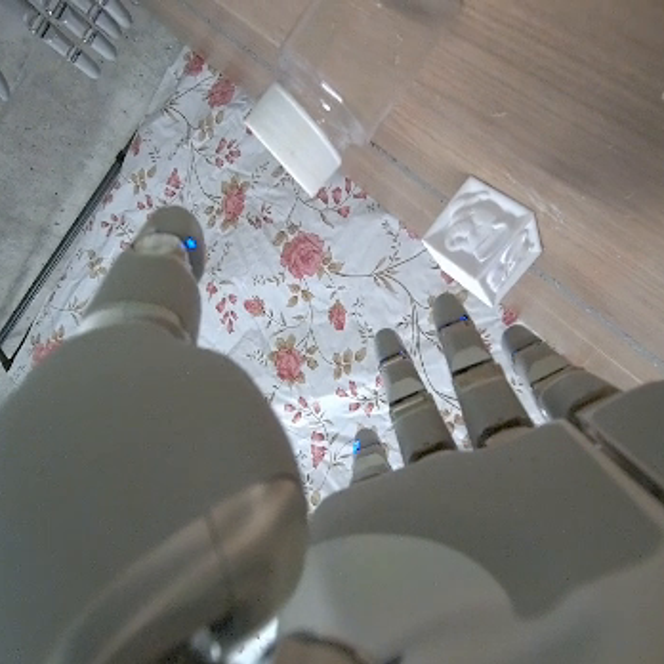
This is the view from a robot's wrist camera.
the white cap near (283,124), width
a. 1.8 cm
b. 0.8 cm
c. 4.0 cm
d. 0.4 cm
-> a
